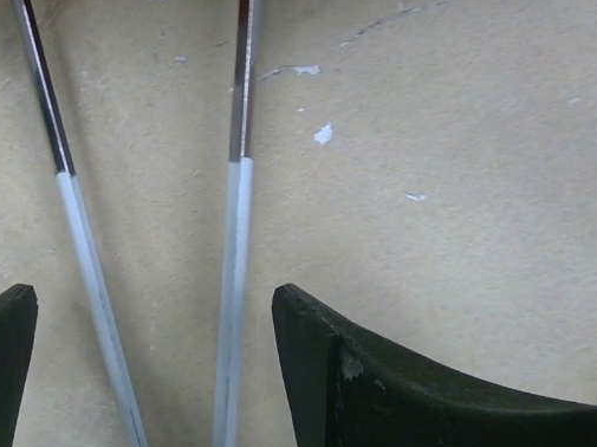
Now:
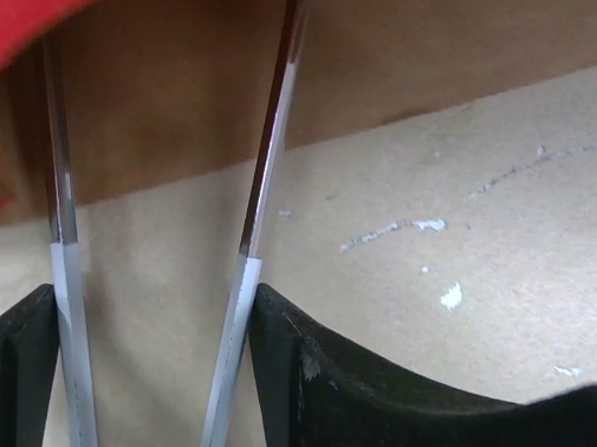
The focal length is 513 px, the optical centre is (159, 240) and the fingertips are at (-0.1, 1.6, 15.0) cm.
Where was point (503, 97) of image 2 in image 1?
out of view
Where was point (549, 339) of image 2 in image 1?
[401, 171]
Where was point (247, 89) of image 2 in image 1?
out of view
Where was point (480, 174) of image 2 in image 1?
[350, 25]
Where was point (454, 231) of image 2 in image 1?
[327, 75]
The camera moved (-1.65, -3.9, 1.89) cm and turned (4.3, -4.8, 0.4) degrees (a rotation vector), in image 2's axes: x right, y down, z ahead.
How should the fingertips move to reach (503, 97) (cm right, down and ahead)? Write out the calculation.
In image 1: out of view, so can't triangulate
Depth ≈ 14.4 cm
Right of the camera ≈ 9.8 cm
Down from the camera ≈ -4.1 cm
From the fingertips = (right, down, depth) − fingertips = (9.8, -4.1, 14.4) − (-0.1, 1.6, 15.0) = (9.9, -5.7, -0.6) cm
Would the fingertips close on that exact spot? no
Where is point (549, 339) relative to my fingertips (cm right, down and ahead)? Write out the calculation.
In image 1: (401, 171)
Lens distortion: small
With the camera's turn undone = (401, 171) rotated by (-4.3, 4.8, -0.4) degrees = (453, 206)
Parallax in y = 206 − 339 = -133 px
Pixels from centre = 206 − 240 = -34 px
Depth = (focal length × move down − pixels from centre × move ahead) ÷ parallax = (513 × (-3.9) − (-34) × 1.89) ÷ (-133) = (-2000.7 − (-64.26)) ÷ (-133) = -1936.44 ÷ (-133) = 14.6 cm
Right of the camera ≈ 11.3 cm
Down from the camera ≈ 2.9 cm
From the fingertips = (right, down, depth) − fingertips = (11.3, 2.9, 14.6) − (-0.1, 1.6, 15.0) = (11.4, 1.3, -0.4) cm
Would the fingertips close on that exact spot? no
